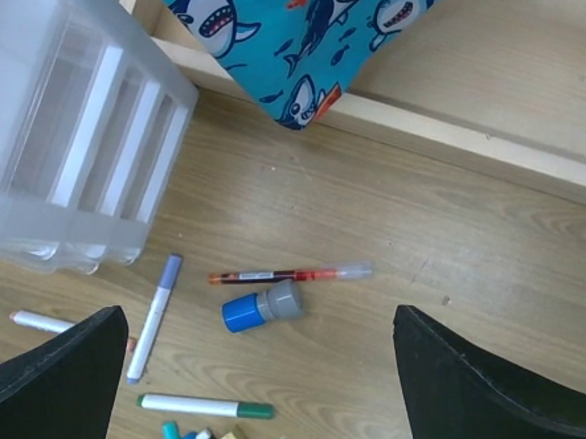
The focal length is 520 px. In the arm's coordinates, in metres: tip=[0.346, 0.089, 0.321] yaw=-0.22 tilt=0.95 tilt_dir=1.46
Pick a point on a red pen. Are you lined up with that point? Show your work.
Red pen: pixel (289, 275)
Where the gripper would land if lowered vertically: (325, 296)
Error right in the image ~ -0.031 m
Error up in the image ~ 0.018 m
Image right, in the arm's axes = (cos(yaw), sin(yaw)) = (cos(-0.22), sin(-0.22)) = (0.976, -0.218)
Image up, in the arm's axes = (-sin(yaw), cos(yaw)) = (0.218, 0.976)
Move = error right * image right + error up * image up = -0.031 * (0.976, -0.218) + 0.018 * (0.218, 0.976) = (-0.026, 0.024) m
Goal = tip + move = (0.346, 0.089) + (-0.026, 0.024) = (0.320, 0.113) m
Length of the move = sqrt((-0.026)**2 + 0.024**2) = 0.035 m
Lined up (within 0.02 m)? 0.035 >= 0.02, so no
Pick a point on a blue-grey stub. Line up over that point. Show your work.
Blue-grey stub: pixel (261, 308)
Where the gripper would land if lowered vertically: (325, 296)
Error right in the image ~ -0.052 m
Error up in the image ~ -0.010 m
Image right, in the arm's axes = (cos(yaw), sin(yaw)) = (cos(-0.22), sin(-0.22)) = (0.976, -0.218)
Image up, in the arm's axes = (-sin(yaw), cos(yaw)) = (0.218, 0.976)
Move = error right * image right + error up * image up = -0.052 * (0.976, -0.218) + (-0.010) * (0.218, 0.976) = (-0.053, 0.002) m
Goal = tip + move = (0.346, 0.089) + (-0.053, 0.002) = (0.293, 0.091) m
Length of the move = sqrt((-0.053)**2 + 0.002**2) = 0.053 m
Already lined up (within 0.02 m)? 0.053 >= 0.02, so no
